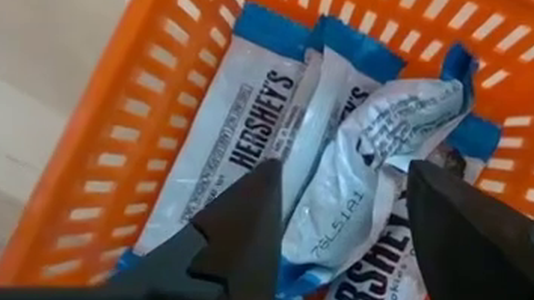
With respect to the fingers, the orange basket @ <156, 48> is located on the left.
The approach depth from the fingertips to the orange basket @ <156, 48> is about 0.019 m.
